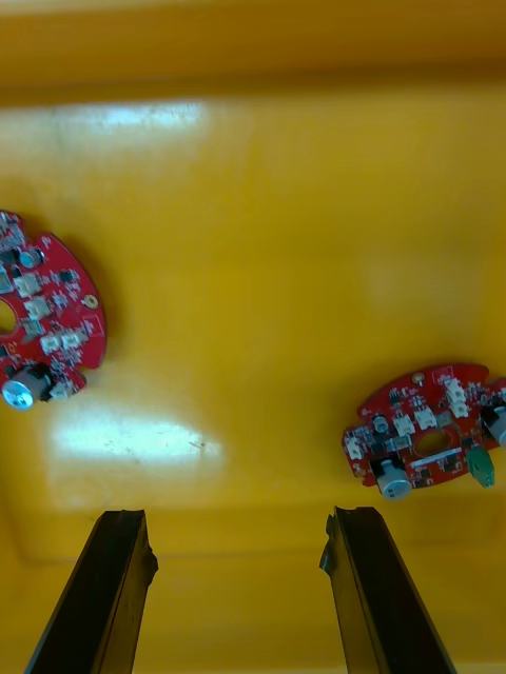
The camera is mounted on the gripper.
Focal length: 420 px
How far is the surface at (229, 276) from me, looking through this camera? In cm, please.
About 19.3 centimeters
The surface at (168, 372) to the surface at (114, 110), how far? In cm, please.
About 12.1 centimeters
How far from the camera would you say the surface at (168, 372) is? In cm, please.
About 21.2 centimeters
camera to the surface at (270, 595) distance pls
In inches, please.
About 9.7 inches
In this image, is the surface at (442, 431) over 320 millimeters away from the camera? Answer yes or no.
No
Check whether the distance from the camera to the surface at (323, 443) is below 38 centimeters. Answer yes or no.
Yes
